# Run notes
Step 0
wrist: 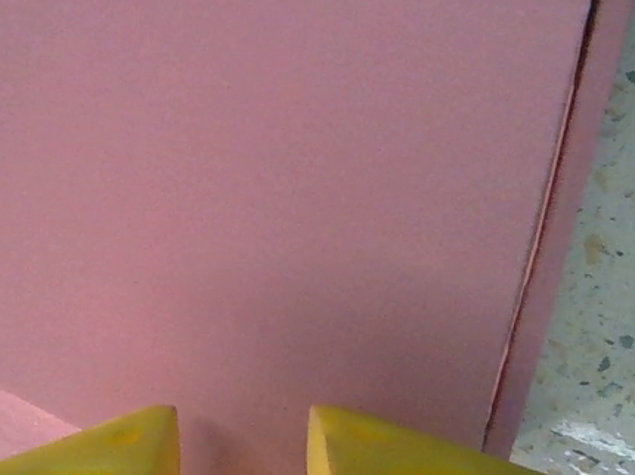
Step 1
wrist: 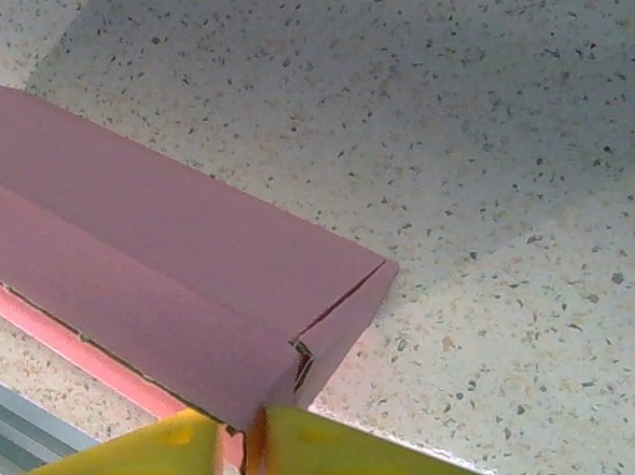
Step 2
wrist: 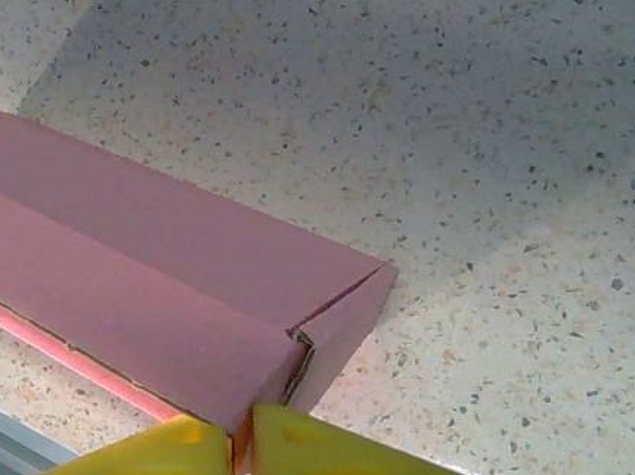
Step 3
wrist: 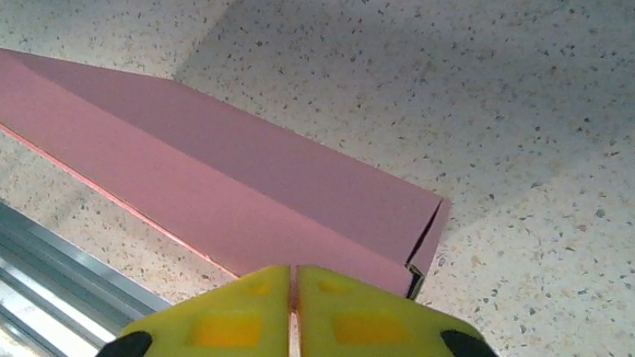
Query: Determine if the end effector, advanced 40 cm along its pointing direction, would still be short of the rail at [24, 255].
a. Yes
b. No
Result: b
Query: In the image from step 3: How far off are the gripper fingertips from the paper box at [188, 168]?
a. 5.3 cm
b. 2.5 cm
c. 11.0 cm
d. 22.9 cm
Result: a
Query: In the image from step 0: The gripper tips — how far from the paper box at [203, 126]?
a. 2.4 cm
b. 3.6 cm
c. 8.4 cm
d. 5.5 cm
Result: d
